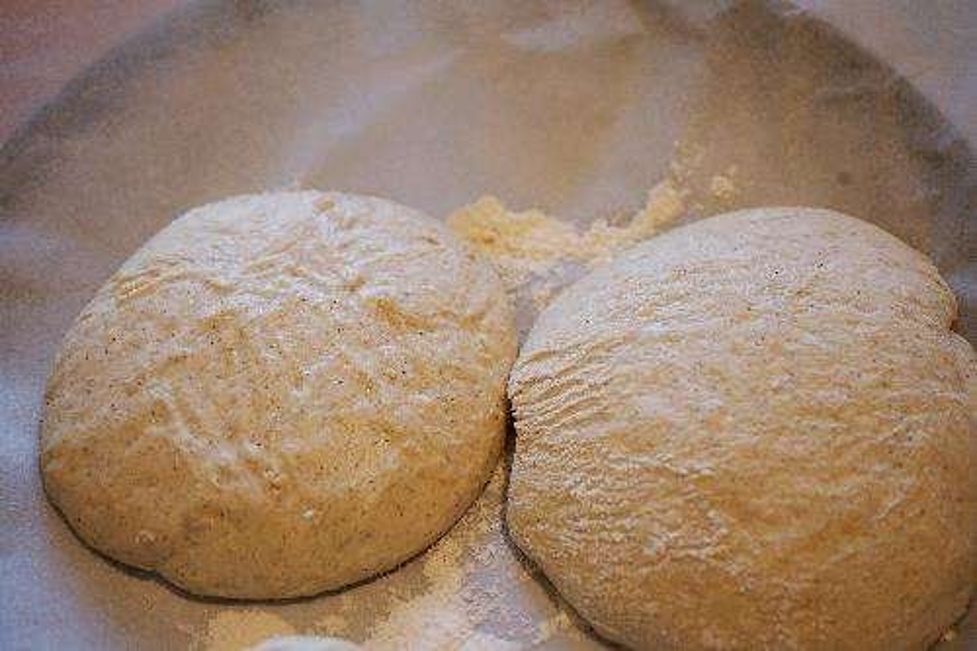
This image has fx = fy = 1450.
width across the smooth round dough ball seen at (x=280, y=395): 6.9 inches.
